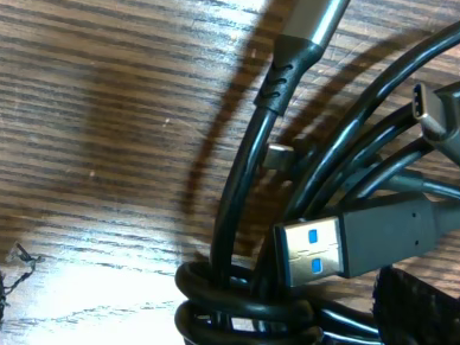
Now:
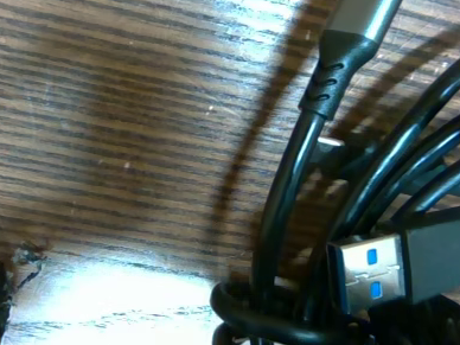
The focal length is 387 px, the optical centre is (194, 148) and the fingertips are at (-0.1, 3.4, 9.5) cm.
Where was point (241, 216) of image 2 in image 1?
[200, 218]
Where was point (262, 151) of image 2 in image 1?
[216, 158]
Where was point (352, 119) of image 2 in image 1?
[296, 127]
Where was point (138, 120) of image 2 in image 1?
[101, 133]
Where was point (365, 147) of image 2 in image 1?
[308, 151]
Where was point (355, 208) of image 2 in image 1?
[303, 194]
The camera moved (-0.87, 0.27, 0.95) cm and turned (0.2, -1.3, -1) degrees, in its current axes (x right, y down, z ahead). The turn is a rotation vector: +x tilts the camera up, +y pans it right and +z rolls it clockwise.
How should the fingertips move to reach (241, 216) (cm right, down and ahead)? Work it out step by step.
In image 1: (200, 218)
Lens distortion: small
Without the rotation = (200, 218) rotated by (-0.2, 1.3, 1) degrees = (208, 220)
Disparity in x = 208 - 241 = -33 px
Pixels from centre = 208 - 194 = 14 px
Depth = (focal length * move right - pixels from centre * move ahead) / disparity = (387 * (-0.87) - 14 * 0.95) / (-33) = (-336.69 - 13.3) / (-33) = -349.99 / (-33) = 10.6 cm
Right of the camera = (x - centre x) * depth / focal length = (241 - 194) * 10.6 / 387 = 1.3 cm
Down from the camera = (y - centre y) * depth / focal length = (216 - 148) * 10.6 / 387 = 1.9 cm
Offset = (right, down, depth) - fingertips = (1.3, 1.9, 10.6) - (-0.1, 3.4, 9.5) = (1.4, -1.5, 1.1) cm
Between the fingers? no
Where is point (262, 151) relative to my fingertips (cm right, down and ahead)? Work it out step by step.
In image 1: (216, 158)
Lens distortion: small
Without the rotation = (216, 158) rotated by (-0.2, 1.3, 1) degrees = (225, 160)
Disparity in x = 225 - 262 = -37 px
Pixels from centre = 225 - 194 = 31 px
Depth = (focal length * move right - pixels from centre * move ahead) / disparity = (387 * (-0.87) - 31 * 0.95) / (-37) = (-336.69 - 29.45) / (-37) = -366.14 / (-37) = 9.9 cm
Right of the camera = (x - centre x) * depth / focal length = (262 - 194) * 9.9 / 387 = 1.7 cm
Down from the camera = (y - centre y) * depth / focal length = (151 - 148) * 9.9 / 387 = 0.1 cm
Offset = (right, down, depth) - fingertips = (1.7, 0.1, 9.9) - (-0.1, 3.4, 9.5) = (1.8, -3.3, 0.4) cm
Between the fingers? no
